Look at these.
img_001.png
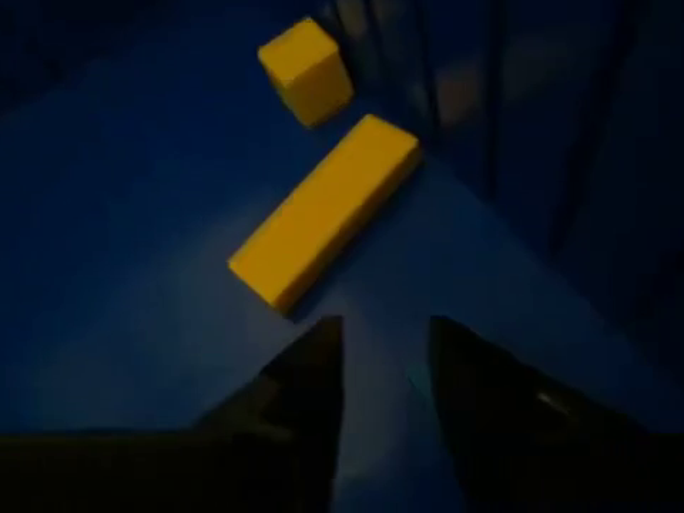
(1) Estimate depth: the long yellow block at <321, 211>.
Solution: About 190 mm
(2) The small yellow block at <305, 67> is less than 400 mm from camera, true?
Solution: Yes
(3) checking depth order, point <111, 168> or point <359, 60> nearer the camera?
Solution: Point <359, 60>
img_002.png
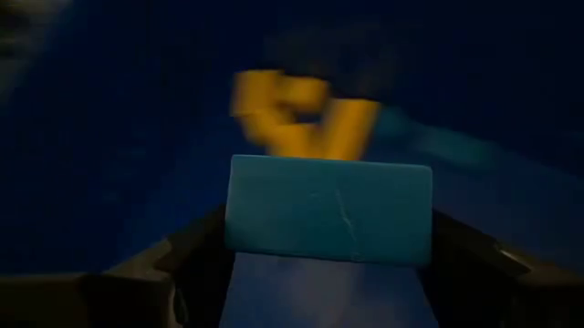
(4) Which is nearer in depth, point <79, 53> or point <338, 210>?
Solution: Point <338, 210>
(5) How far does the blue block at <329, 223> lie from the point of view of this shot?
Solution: About 86 mm
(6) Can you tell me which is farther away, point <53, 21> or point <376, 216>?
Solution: Point <53, 21>
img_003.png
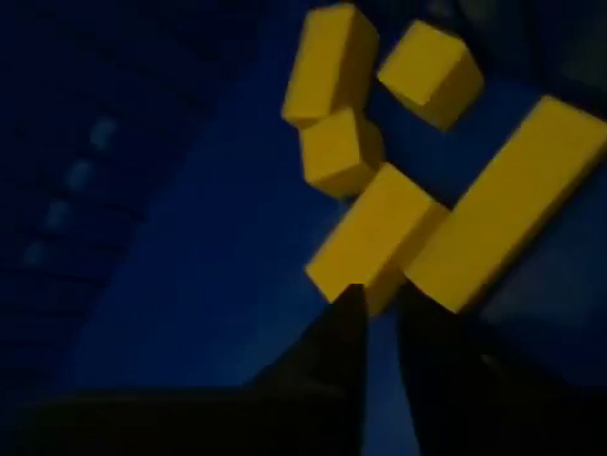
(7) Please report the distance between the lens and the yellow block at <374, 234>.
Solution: About 160 mm
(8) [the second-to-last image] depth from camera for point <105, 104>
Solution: About 321 mm
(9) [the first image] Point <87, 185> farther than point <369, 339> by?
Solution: About 81 mm
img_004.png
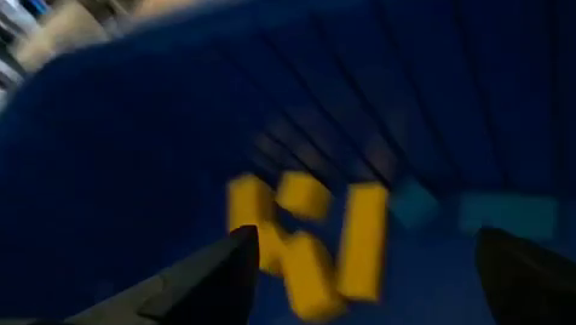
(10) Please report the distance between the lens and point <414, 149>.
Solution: About 255 mm
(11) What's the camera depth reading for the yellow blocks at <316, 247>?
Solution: About 318 mm
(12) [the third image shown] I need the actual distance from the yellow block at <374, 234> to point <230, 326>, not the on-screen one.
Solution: About 113 mm
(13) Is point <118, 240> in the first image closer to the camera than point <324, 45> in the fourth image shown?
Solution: No
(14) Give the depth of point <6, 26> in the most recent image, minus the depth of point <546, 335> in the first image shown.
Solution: 3495 mm
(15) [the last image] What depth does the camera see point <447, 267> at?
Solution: About 265 mm
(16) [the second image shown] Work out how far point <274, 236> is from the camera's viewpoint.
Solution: About 87 mm
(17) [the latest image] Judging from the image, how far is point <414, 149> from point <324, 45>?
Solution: About 99 mm
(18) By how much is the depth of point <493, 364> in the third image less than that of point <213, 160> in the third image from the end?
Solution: 321 mm
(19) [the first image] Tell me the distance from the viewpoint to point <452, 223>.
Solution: About 184 mm
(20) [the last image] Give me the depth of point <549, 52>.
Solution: About 151 mm
